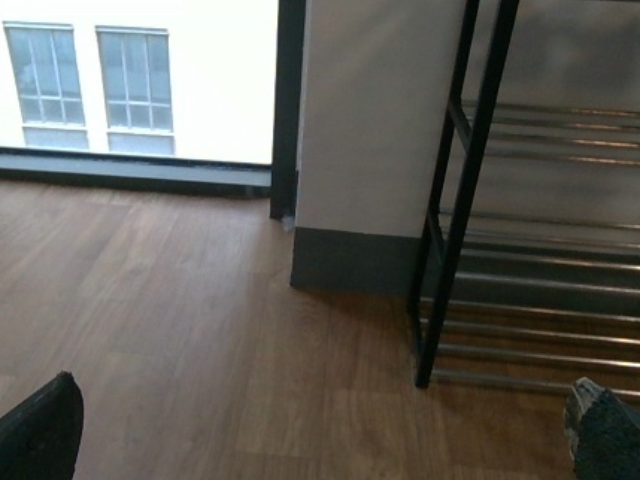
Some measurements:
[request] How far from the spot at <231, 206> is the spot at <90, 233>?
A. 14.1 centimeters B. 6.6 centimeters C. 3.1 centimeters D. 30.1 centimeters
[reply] D.
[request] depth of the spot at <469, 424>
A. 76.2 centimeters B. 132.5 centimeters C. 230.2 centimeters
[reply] A.
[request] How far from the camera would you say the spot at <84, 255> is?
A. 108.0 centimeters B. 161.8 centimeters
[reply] A.
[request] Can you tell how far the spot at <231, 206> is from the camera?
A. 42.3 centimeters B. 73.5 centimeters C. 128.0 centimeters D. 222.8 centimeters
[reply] C.
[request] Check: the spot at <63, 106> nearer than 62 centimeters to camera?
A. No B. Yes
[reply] A.
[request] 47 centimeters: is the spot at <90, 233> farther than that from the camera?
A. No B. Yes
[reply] B.
